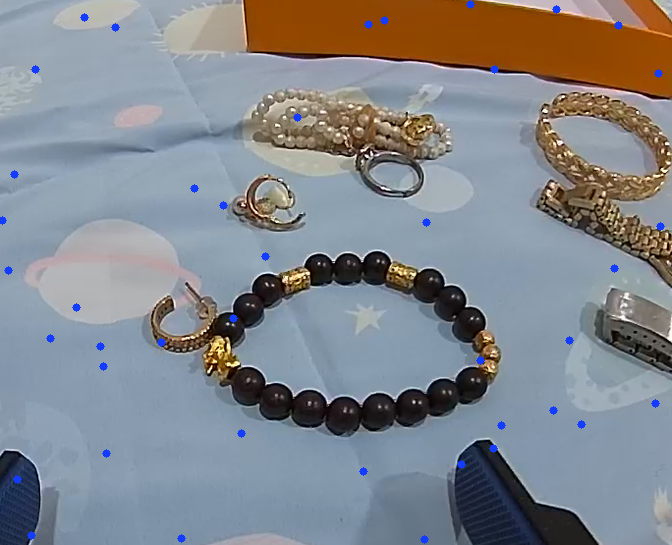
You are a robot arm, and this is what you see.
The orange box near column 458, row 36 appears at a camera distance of 24.3 cm.
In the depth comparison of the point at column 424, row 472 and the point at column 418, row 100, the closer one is the point at column 424, row 472.
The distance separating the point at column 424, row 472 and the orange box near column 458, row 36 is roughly 18.8 cm.
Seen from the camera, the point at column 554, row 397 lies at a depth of 14.4 cm.
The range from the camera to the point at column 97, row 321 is 15.3 cm.
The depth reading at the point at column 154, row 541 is 11.5 cm.
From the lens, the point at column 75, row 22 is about 29.0 cm away.
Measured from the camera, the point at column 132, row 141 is 20.9 cm away.
